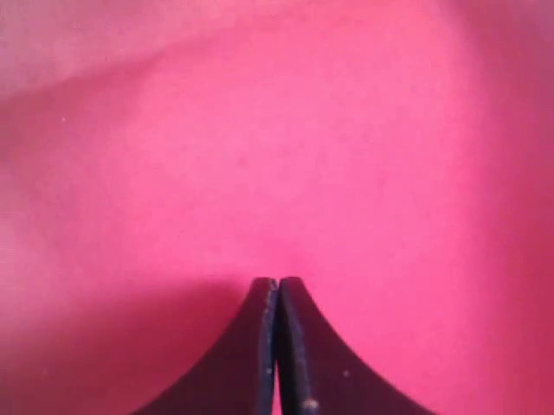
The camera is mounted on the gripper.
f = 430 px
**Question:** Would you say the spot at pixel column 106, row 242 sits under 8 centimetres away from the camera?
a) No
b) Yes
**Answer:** a) No

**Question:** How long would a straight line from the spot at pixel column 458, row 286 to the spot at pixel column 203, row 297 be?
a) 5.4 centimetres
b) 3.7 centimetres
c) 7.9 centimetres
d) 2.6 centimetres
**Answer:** c) 7.9 centimetres

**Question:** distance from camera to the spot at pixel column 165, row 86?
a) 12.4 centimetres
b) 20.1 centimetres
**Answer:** a) 12.4 centimetres

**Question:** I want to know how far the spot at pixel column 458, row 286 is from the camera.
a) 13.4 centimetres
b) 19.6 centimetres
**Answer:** a) 13.4 centimetres

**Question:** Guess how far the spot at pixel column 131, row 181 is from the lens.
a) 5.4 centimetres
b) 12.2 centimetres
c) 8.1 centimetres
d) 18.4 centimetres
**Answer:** b) 12.2 centimetres

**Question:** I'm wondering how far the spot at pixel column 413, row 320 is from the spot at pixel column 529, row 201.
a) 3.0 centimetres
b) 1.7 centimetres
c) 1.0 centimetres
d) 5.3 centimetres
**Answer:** d) 5.3 centimetres

